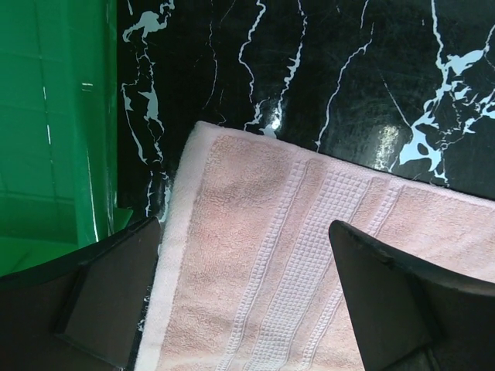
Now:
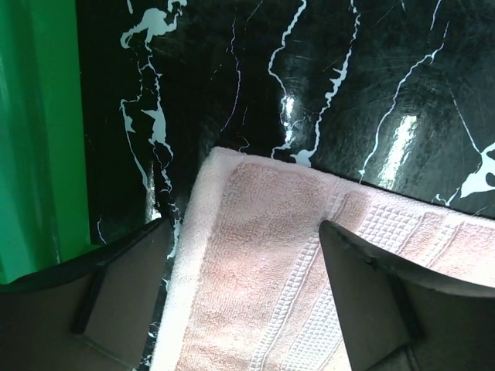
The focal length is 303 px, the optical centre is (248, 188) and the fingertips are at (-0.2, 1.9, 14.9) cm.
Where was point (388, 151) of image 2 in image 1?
[337, 125]
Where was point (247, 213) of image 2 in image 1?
[226, 178]
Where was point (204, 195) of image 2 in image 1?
[190, 163]
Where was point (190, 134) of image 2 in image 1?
[178, 111]
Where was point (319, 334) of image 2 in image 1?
[293, 293]
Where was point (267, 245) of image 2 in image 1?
[243, 206]
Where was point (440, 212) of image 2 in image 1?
[384, 177]
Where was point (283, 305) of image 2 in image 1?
[260, 265]
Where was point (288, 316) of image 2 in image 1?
[265, 275]
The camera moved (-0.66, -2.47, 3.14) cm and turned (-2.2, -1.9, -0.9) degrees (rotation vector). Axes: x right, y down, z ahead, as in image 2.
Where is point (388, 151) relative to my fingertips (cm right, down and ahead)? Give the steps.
Same point in image 1: (337, 125)
Lens distortion: small
Corrected for the turn = (337, 125) rotated by (2.2, 1.9, 0.9) degrees = (350, 114)
Disparity in x = 350 - 388 = -38 px
Pixels from centre = 350 - 248 = 102 px
Depth = (focal length × move right - pixels from centre × move ahead) / disparity = (303 × (-0.66) - 102 × 3.14) / (-38) = (-199.98 - 320.28) / (-38) = -520.26 / (-38) = 13.7 cm
Right of the camera = (x - centre x) × depth / focal length = (388 - 248) × 13.7 / 303 = 6.3 cm
Down from the camera = (y - centre y) × depth / focal length = (151 - 188) × 13.7 / 303 = -1.7 cm
Offset = (right, down, depth) - fingertips = (6.3, -1.7, 13.7) - (-0.2, 1.9, 14.9) = (6.5, -3.6, -1.2) cm
If I closed now, would that point be between the fingertips? no
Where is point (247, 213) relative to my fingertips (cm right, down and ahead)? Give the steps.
Same point in image 1: (226, 178)
Lens distortion: small
Corrected for the turn = (226, 178) rotated by (2.2, 1.9, 0.9) degrees = (236, 166)
Disparity in y = 166 - 213 = -47 px
Pixels from centre = 166 - 188 = -22 px
Depth = (focal length × move down - pixels from centre × move ahead) / disparity = (303 × (-2.47) - (-22) × 3.14) / (-47) = (-748.41 - (-69.08)) / (-47) = -679.33 / (-47) = 14.5 cm
Right of the camera = (x - centre x) × depth / focal length = (247 - 248) × 14.5 / 303 = 0.0 cm
Down from the camera = (y - centre y) × depth / focal length = (213 - 188) × 14.5 / 303 = 1.2 cm
Offset = (right, down, depth) - fingertips = (0.0, 1.2, 14.5) - (-0.2, 1.9, 14.9) = (0.2, -0.7, -0.4) cm
If I closed now, would that point be between the fingertips? yes
